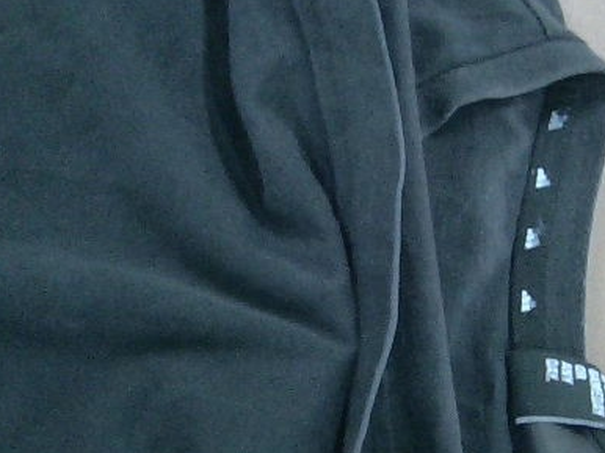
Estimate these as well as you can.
### Distance of the point at <355, 243> from camera < 100 mm? Write 1 for yes and 0 for no.
0

### Give the depth of the point at <108, 130> relative to the camera. Reply in plain English.
The z-distance from the camera to the point at <108, 130> is 212 mm.

### In this picture, how far from the camera is the point at <218, 220>? Reply in plain English.
The z-distance from the camera to the point at <218, 220> is 211 mm.

### Along the viewing direction, how far away is the point at <485, 138>? Reply in plain English.
The estimated depth of the point at <485, 138> from the camera is 227 mm.

### The point at <301, 414> is less than 100 mm from camera, true? Write 1 for yes and 0 for no.
0

